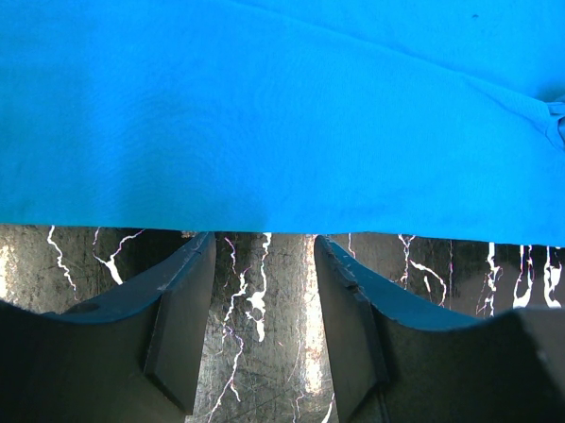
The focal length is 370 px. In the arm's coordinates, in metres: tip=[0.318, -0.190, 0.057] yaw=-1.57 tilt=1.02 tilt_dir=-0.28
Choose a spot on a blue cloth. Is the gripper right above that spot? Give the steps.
Blue cloth: at (349, 101)
Spot straight below the gripper: (229, 244)
Gap right in the picture ~ 0.071 m
Gap up in the picture ~ 0.085 m
Picture right, in the arm's axes = (cos(yaw), sin(yaw)) = (cos(-1.57), sin(-1.57)) = (0.001, -1.000)
Picture up, in the arm's axes = (-sin(yaw), cos(yaw)) = (1.000, 0.001)
Move = gap right * picture right + gap up * picture up = 0.071 * (0.001, -1.000) + 0.085 * (1.000, 0.001) = (0.085, -0.071) m
Target = tip + move = (0.318, -0.190) + (0.085, -0.071) = (0.403, -0.261) m
Distance to move = sqrt(0.085**2 + (-0.071)**2) = 0.111 m
Lined up (within 0.02 m)? 0.111 >= 0.02, so no
